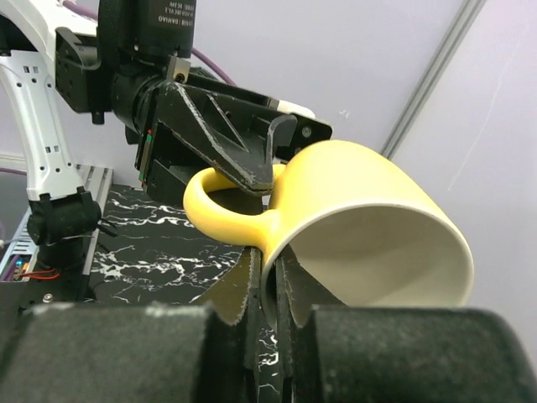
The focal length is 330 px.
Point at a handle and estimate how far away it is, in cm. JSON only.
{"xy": [222, 224], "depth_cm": 12.4}
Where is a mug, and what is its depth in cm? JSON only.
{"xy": [420, 256], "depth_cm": 14.8}
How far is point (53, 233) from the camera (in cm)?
46.0
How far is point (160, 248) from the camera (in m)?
0.655
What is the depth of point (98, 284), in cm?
54.5
